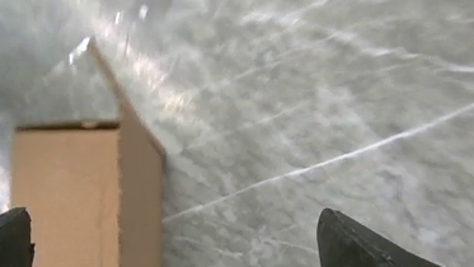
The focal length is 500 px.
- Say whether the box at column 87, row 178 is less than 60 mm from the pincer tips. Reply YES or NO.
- NO
